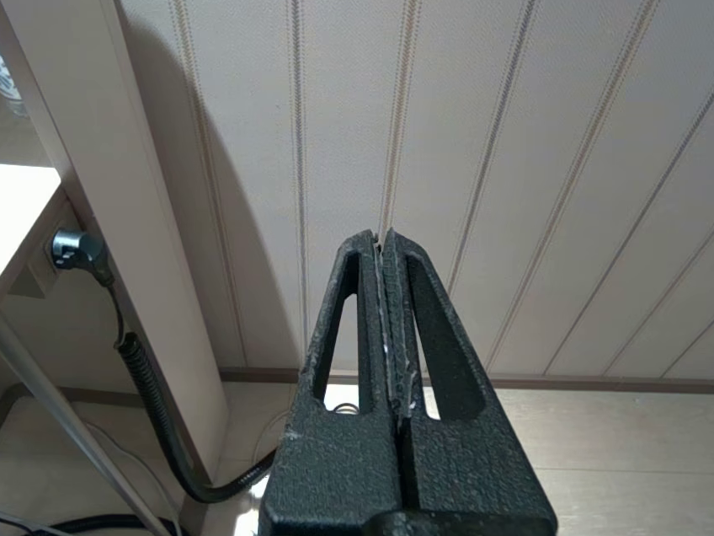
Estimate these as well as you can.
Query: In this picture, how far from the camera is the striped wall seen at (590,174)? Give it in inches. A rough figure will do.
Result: 26 inches.
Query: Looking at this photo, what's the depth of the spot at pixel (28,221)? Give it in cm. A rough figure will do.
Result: 41 centimetres.
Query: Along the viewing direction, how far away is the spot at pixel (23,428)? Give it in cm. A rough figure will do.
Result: 106 centimetres.
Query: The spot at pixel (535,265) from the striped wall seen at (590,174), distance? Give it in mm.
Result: 178 millimetres.
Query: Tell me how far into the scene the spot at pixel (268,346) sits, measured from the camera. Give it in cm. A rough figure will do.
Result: 106 centimetres.
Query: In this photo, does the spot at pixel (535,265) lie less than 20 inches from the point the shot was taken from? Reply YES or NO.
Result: NO.
